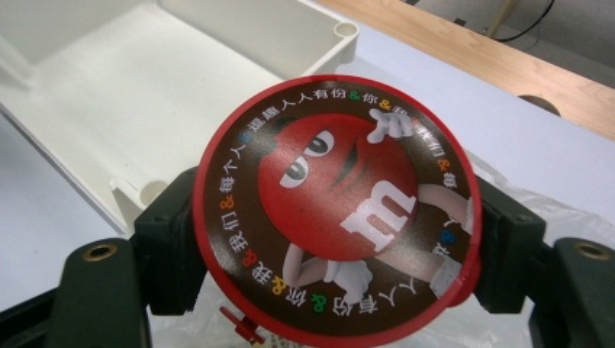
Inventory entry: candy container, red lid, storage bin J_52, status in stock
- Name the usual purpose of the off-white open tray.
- Holding or sorting items
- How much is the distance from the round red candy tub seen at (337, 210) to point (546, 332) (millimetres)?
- 48 millimeters
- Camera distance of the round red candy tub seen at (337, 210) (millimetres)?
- 75 millimeters
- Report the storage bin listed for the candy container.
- The storage bin listed is J_52.
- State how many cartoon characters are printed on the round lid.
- One
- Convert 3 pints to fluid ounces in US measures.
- Three US pints equal 48 US fluid ounces.
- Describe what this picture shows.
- A round red container with a cartoon candy character on its lid sits between dark gripper fingers, with an off-white tray and crumpled clear plastic nearby on a table.
